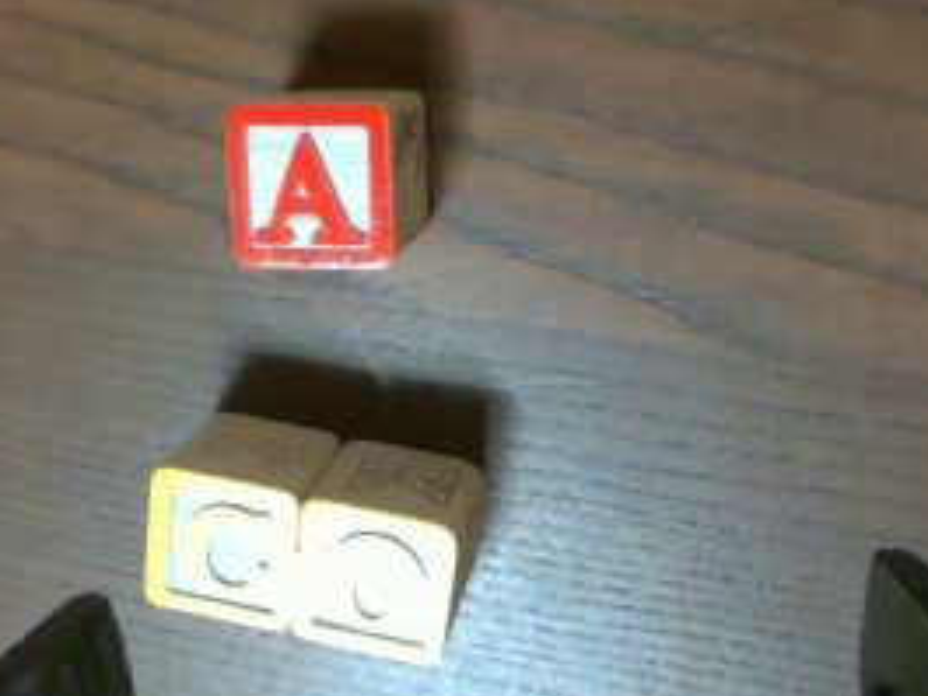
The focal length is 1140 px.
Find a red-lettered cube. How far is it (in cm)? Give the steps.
Position in the image: (327, 148)
Edge pixels: (232, 180), (425, 180)
Size in pixels = 425 − 232 = 193 px
True size ≈ 3.5 cm
Depth = focal length × true size / size in pixels = 1140 × 3.5 / 193 = 20.7 cm
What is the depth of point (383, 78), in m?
0.223
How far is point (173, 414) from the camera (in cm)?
24.7
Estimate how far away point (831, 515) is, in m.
0.225
